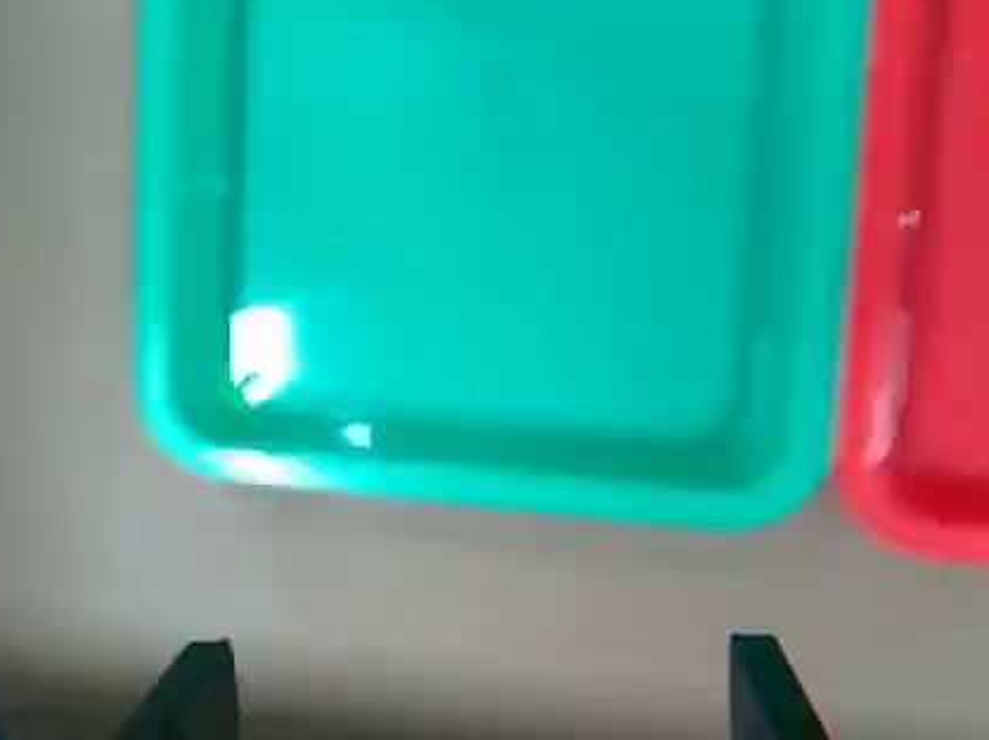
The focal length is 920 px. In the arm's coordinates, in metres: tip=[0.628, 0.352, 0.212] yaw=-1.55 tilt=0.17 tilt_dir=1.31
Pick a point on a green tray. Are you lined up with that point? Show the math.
Green tray: pixel (502, 41)
Spot straight below the gripper: (605, 434)
Offset right in the picture ~ -0.038 m
Offset up in the picture ~ 0.151 m
Picture right, in the arm's axes = (cos(yaw), sin(yaw)) = (cos(-1.55), sin(-1.55)) = (0.021, -1.000)
Picture up, in the arm's axes = (-sin(yaw), cos(yaw)) = (1.000, 0.021)
Move = offset right * picture right + offset up * picture up = -0.038 * (0.021, -1.000) + 0.151 * (1.000, 0.021) = (0.150, 0.041) m
Target = tip + move = (0.628, 0.352) + (0.150, 0.041) = (0.778, 0.393) m
Distance to move = sqrt(0.150**2 + 0.041**2) = 0.156 m
Lined up (within 0.02 m)? 0.156 >= 0.02, so no
